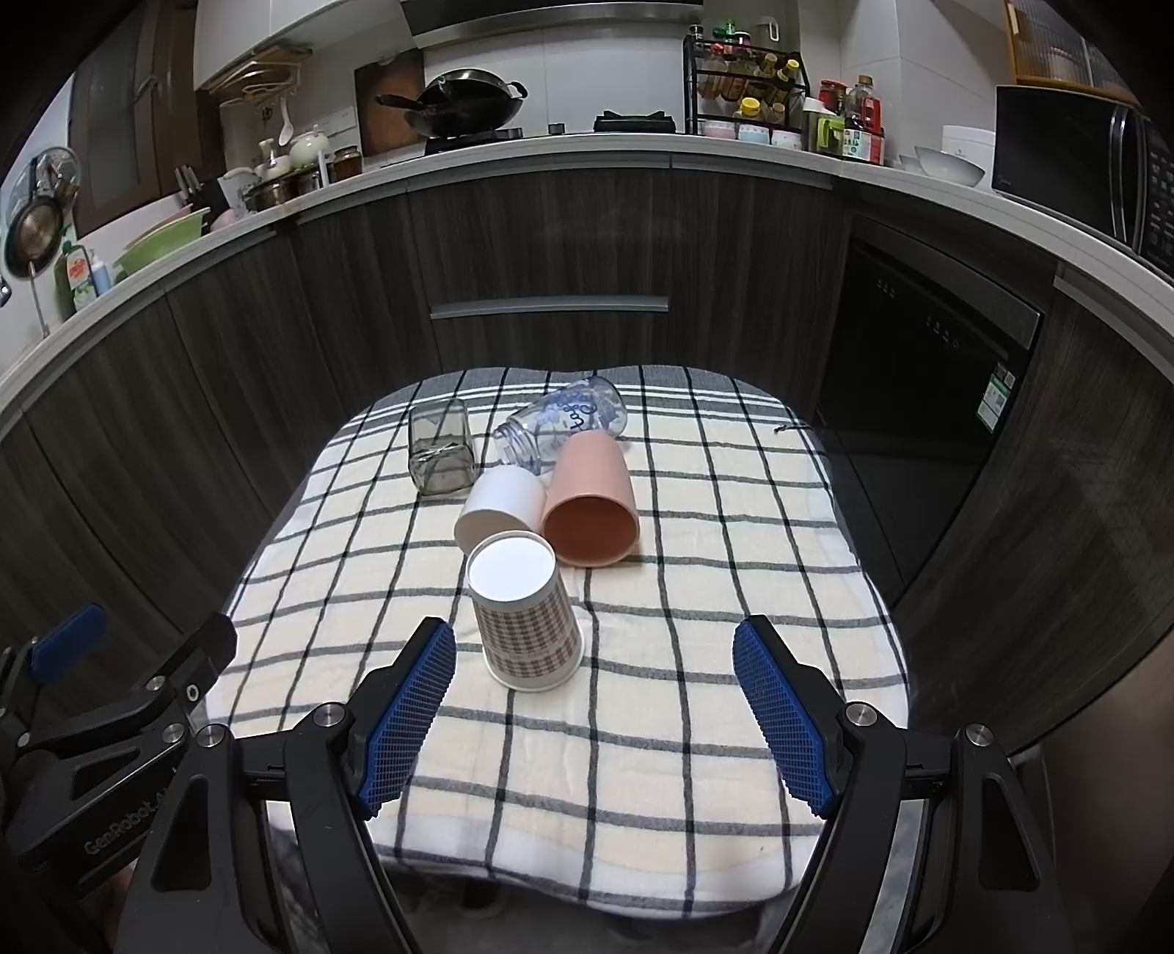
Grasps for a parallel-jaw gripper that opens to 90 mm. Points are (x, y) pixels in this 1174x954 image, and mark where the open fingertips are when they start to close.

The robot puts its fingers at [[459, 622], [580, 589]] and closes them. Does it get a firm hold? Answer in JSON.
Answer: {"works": true}

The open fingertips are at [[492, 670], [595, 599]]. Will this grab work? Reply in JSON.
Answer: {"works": false, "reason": "slips"}

